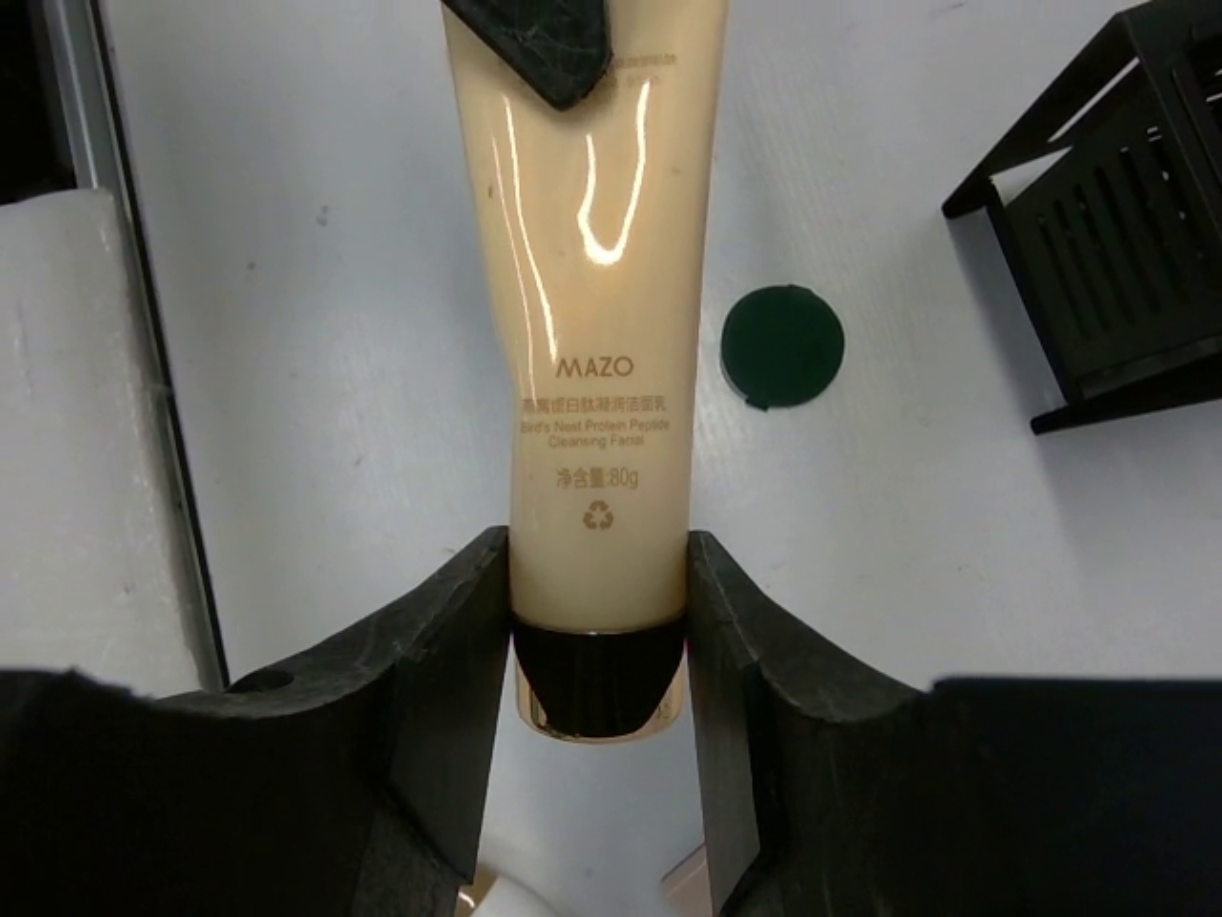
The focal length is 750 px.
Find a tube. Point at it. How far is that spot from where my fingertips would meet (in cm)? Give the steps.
Where the fingertips would meet: pixel (598, 549), depth ≈ 14.9 cm
Tube: pixel (592, 191), depth ≈ 12.4 cm
Ahead = object depth − fingertip depth = 12.4 − 14.9 = -2.5 cm
Right of the fingertips ≈ 0.0 cm
Down from the fingertips ≈ -6.2 cm
Distance = √(ahead² + right² + down²) = √((-2.5)² + 0.0² + (-6.2)²) = 6.7 cm
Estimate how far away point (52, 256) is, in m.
0.339
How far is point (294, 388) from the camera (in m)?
0.336
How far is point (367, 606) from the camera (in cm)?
32.6
